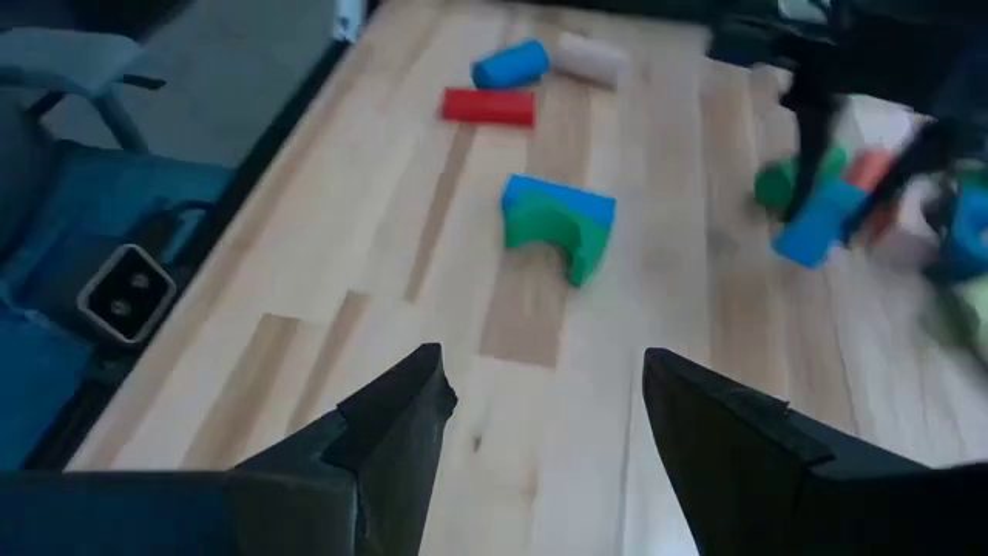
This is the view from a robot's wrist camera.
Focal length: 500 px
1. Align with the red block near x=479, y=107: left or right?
Left.
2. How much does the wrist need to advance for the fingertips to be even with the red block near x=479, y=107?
32 cm.
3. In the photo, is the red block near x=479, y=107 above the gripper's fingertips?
Yes.
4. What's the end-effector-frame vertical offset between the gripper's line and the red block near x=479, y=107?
Up: 4 cm.
